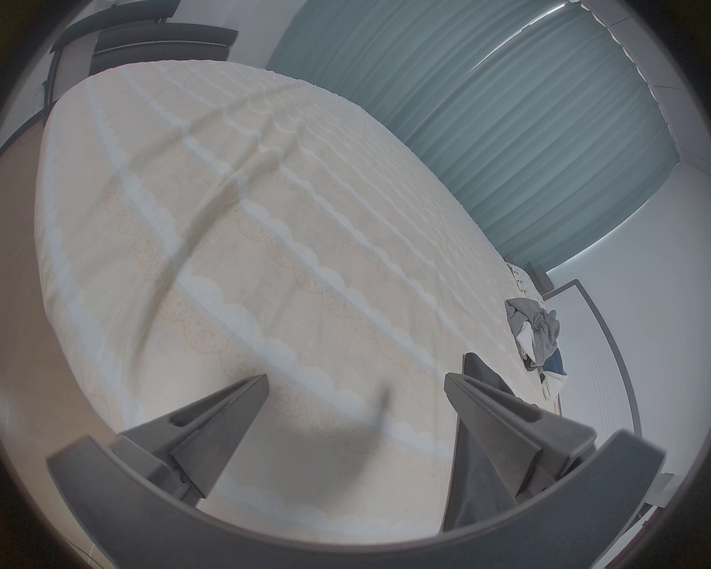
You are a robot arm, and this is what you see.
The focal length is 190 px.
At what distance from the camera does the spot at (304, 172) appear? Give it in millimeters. 207
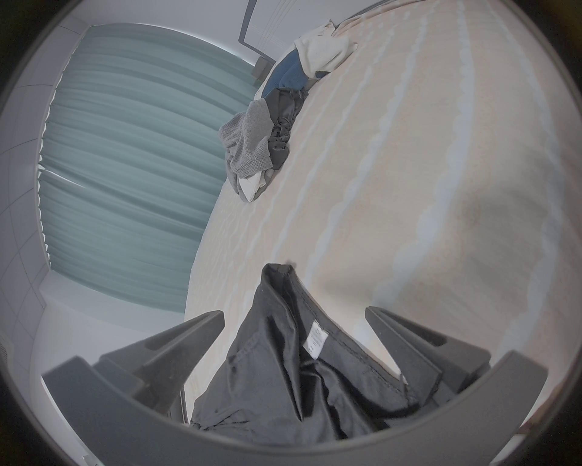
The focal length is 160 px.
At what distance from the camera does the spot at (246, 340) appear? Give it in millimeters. 188
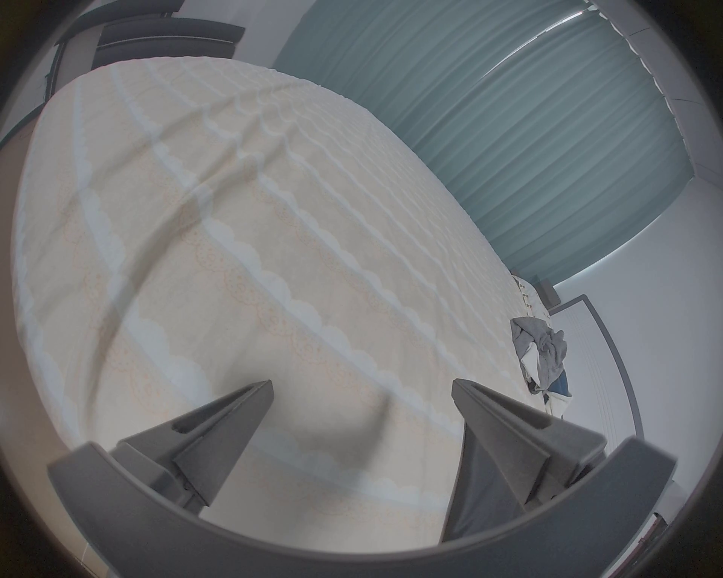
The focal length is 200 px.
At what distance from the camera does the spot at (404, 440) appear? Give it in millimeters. 128
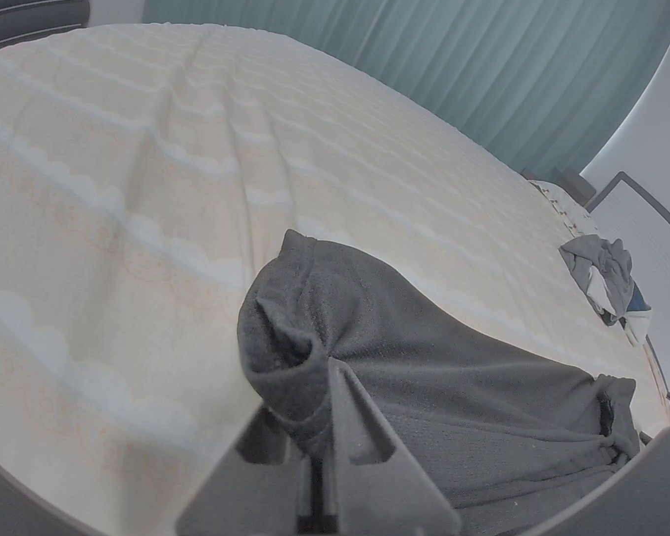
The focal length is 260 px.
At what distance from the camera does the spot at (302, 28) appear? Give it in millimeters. 1082
